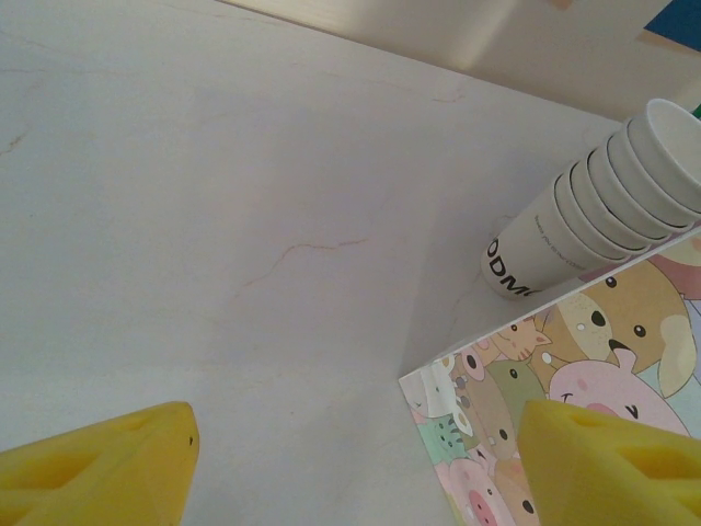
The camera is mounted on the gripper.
Operator: Which way, up or down in the wrist camera picture, should the jaws move so they point straight at the paper cup at (665, 134)?
Robot: up
Operator: In which lateral direction, left or right, does the paper cup at (665, 134) sit relative to the gripper?
Robot: right
Operator: how far do I still have to push forward to be even with the paper cup at (665, 134)
Measure in cm. Digits only.
Robot: 23.5
